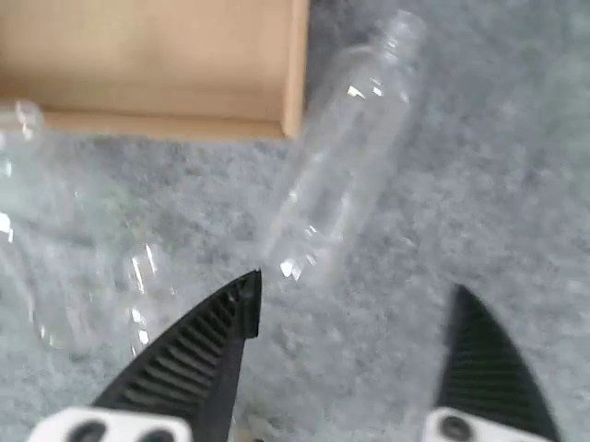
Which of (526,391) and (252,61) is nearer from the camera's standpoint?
(526,391)

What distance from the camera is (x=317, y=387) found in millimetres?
244

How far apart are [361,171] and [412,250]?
0.050 m

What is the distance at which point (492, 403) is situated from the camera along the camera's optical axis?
0.082 metres

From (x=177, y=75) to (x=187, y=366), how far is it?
15.2 cm

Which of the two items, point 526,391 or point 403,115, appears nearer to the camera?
point 526,391

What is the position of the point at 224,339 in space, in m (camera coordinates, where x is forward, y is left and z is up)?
(0.101, 0.019, -0.029)

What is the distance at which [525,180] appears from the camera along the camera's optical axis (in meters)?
0.203

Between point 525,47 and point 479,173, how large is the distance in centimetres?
5.8

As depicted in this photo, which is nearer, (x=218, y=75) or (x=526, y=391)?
(x=526, y=391)

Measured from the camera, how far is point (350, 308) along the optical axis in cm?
22.7

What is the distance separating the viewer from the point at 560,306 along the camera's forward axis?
226 millimetres

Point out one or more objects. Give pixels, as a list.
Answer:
- clear bottle (347, 183)

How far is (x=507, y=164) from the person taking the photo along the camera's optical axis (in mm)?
201

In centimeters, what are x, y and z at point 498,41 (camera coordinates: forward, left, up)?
(18.3, -8.6, 7.9)

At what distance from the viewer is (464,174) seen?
0.202 meters

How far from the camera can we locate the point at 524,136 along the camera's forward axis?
0.196 meters

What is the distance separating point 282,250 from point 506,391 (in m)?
0.143
